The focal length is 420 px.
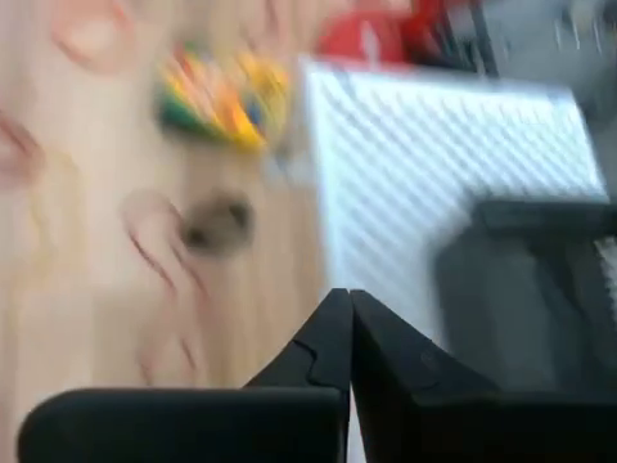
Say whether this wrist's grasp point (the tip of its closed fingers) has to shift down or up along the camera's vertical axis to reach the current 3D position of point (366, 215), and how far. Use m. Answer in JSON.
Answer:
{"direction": "up", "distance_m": 0.028}

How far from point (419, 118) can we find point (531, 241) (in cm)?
10.0

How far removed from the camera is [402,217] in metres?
0.228

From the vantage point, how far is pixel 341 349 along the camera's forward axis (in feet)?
0.236

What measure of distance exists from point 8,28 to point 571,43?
2313 mm

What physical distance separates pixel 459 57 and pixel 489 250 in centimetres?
24.8

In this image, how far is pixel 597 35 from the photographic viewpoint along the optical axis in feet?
6.634

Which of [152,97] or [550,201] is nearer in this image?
[550,201]

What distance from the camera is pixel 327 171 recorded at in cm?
22.1

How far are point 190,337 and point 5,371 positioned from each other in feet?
0.373

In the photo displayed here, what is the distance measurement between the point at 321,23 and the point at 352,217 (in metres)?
0.293

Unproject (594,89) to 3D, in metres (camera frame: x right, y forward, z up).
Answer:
(1.327, 1.898, 0.658)

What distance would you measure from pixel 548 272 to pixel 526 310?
0.030 m

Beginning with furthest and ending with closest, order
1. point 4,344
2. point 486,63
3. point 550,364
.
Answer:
point 486,63 > point 4,344 > point 550,364

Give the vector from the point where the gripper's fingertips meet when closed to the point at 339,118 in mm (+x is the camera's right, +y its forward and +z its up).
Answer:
(5, 125, 82)

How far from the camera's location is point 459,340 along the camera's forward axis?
21.6 cm

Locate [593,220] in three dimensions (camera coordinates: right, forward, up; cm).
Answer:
(16.5, 23.7, 0.6)

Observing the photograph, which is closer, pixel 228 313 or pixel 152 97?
pixel 228 313

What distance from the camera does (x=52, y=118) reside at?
316 millimetres

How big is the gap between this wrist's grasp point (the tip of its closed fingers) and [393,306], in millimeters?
109

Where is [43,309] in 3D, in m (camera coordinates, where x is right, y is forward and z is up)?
(-0.177, 0.280, -0.052)

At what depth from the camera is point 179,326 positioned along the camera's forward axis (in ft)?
1.000

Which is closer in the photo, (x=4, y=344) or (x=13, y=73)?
(x=4, y=344)

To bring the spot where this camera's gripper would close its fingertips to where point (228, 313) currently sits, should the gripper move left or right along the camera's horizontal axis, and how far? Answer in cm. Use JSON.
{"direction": "left", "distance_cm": 7.3}

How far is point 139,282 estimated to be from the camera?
304mm

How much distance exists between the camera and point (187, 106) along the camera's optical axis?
1.062 feet

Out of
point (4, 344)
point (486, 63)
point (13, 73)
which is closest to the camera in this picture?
point (4, 344)
